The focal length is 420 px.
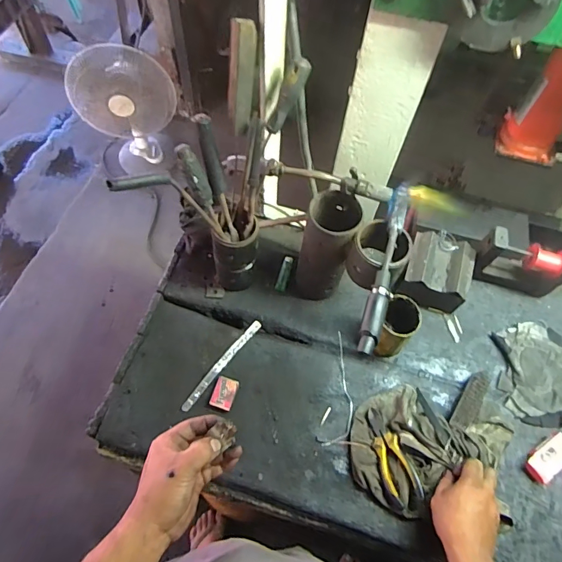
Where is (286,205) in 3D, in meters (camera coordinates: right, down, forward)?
(0.011, -0.166, 0.935)

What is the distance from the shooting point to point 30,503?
143.3 cm

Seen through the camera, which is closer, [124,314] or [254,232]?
[254,232]

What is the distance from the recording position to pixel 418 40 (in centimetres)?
70.3

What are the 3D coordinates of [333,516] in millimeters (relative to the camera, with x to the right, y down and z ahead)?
(85, 383, 691)

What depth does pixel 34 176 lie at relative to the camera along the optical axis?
2516mm

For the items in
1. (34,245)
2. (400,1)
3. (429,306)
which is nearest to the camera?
(400,1)

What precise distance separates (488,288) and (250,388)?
1.789 feet

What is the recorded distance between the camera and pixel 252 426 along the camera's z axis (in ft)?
2.457

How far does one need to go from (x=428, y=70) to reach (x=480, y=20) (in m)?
0.118

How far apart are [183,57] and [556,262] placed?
6.583ft

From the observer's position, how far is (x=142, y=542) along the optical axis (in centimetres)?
44.3

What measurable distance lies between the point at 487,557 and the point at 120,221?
1896 millimetres

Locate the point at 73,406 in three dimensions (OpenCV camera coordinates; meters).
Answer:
(-0.794, 0.480, 1.623)

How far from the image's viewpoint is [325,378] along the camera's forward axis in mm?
799

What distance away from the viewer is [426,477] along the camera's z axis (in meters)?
0.680

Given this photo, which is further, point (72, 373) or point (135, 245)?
point (135, 245)

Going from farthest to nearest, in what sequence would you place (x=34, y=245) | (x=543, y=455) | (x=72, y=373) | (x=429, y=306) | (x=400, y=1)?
1. (x=34, y=245)
2. (x=72, y=373)
3. (x=429, y=306)
4. (x=543, y=455)
5. (x=400, y=1)

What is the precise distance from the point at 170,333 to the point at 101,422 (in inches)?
7.73

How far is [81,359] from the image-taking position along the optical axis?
1.712 meters

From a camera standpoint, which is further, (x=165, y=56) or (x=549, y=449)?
(x=165, y=56)

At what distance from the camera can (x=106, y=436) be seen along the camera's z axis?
0.722 meters

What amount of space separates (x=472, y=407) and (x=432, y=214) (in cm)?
67.2
